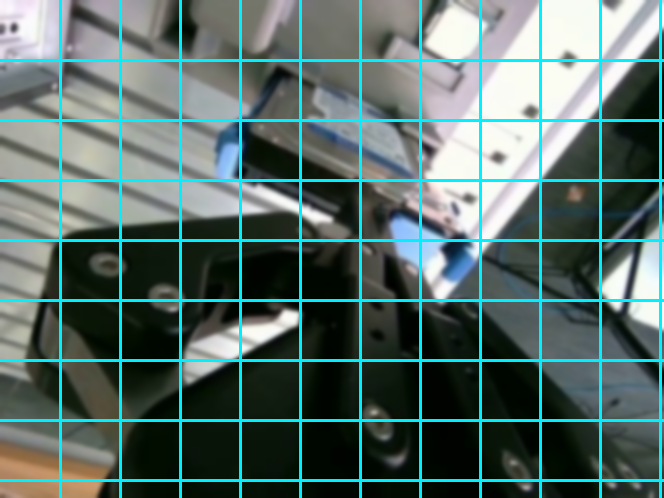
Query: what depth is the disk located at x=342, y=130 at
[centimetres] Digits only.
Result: 20.9
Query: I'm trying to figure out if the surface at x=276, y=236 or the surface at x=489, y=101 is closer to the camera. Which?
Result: surface at x=276, y=236
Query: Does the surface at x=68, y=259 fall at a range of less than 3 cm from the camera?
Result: No.
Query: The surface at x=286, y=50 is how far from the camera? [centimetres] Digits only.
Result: 27.3
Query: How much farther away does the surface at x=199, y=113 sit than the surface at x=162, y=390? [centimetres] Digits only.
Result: 23.8
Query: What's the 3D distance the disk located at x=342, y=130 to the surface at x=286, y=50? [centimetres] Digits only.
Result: 10.3
